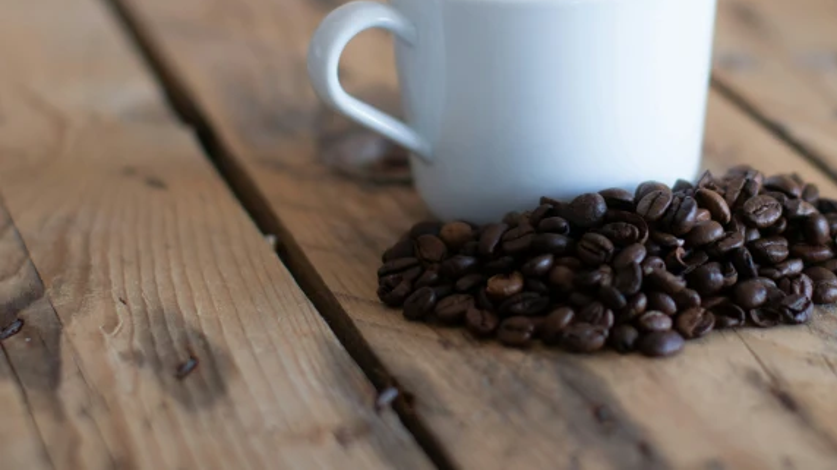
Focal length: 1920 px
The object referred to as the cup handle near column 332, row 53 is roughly 1.7 in long.
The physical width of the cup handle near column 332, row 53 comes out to 1.1 in.
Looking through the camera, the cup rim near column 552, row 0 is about 17.6 in away.
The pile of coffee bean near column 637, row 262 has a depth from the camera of 17.1 in.
